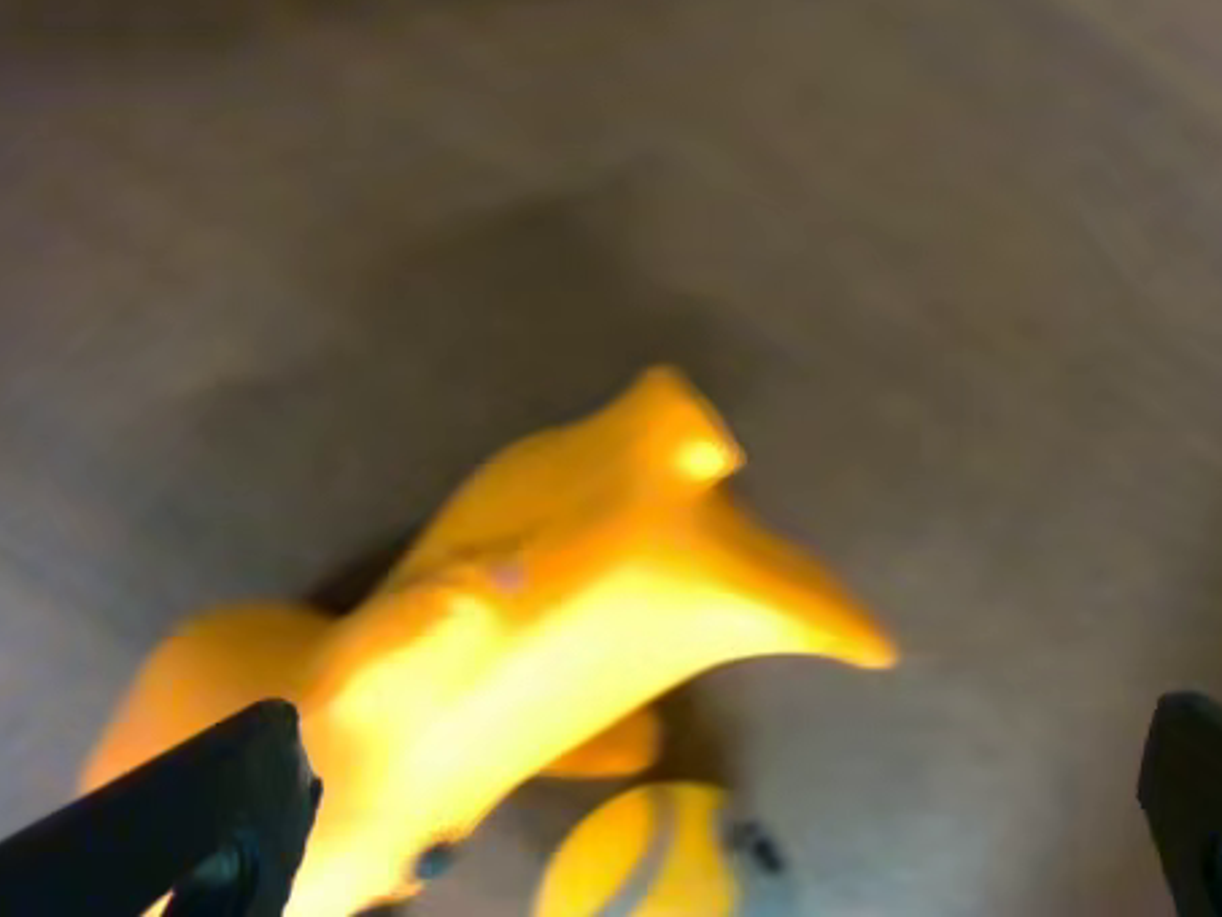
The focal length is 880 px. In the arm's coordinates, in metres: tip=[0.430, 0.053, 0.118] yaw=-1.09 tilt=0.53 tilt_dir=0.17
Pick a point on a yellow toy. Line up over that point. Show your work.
Yellow toy: at (592, 581)
Where the gripper would land: (662, 630)
Offset right in the image ≈ -0.013 m
Offset up in the image ≈ 0.010 m
Image right, in the arm's axes = (cos(yaw), sin(yaw)) = (cos(-1.09), sin(-1.09)) = (0.462, -0.887)
Image up, in the arm's axes = (-sin(yaw), cos(yaw)) = (0.887, 0.462)
Move = offset right × image right + offset up × image up = -0.013 × (0.462, -0.887) + 0.010 × (0.887, 0.462) = (0.003, 0.016) m
New position = tip + move = (0.430, 0.053) + (0.003, 0.016) = (0.433, 0.069) m
Distance to move = √(0.003² + 0.016²) = 0.016 m
Already lined up (within 0.02 m)? 0.016 < 0.02, so yes
